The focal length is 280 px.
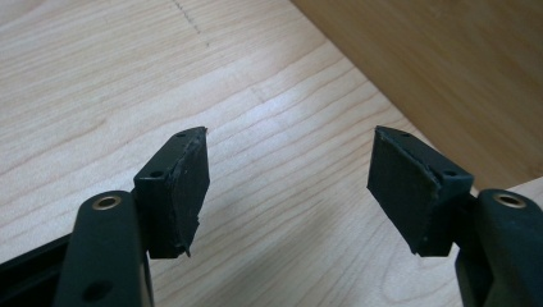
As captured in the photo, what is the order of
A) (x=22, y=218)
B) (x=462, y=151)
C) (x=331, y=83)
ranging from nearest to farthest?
(x=22, y=218), (x=462, y=151), (x=331, y=83)

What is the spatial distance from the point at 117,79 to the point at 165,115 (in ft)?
0.11

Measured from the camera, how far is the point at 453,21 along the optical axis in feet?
0.34

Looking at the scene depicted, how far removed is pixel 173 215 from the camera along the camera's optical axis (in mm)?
69

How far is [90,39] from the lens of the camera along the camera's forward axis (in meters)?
0.15

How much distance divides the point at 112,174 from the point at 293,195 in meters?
0.08

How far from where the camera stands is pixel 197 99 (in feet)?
0.45

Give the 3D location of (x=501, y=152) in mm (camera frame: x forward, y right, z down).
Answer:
(112, 94, 0)

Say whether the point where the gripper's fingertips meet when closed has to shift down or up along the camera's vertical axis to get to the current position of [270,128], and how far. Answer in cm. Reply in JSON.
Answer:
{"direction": "up", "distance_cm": 1.8}

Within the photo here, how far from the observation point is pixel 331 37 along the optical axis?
161 mm

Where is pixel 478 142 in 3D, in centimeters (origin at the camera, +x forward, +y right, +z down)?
(11.8, 9.0, -0.4)

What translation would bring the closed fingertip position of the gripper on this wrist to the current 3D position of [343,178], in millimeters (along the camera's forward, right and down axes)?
(14, 23, 5)

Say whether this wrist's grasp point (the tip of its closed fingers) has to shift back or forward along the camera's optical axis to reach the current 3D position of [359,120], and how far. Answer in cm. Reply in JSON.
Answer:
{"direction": "forward", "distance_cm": 2.8}

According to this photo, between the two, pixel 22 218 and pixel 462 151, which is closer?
pixel 22 218

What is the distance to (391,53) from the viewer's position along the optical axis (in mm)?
133

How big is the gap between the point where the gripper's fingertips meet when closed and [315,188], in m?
0.02

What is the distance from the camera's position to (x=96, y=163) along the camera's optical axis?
0.12 m

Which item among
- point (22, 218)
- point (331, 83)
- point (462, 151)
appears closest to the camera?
point (22, 218)

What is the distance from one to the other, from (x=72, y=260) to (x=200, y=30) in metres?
0.14

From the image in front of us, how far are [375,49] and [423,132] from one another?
4.8cm

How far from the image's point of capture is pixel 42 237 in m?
0.10

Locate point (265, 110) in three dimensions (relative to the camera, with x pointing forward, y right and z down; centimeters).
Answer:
(13.8, -0.2, -2.1)

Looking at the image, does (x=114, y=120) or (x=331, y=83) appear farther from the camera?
(x=331, y=83)

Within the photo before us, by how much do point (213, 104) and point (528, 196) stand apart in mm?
158

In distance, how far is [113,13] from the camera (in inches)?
6.14

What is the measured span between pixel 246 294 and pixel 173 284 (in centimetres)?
2.7

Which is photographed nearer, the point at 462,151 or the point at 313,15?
the point at 462,151
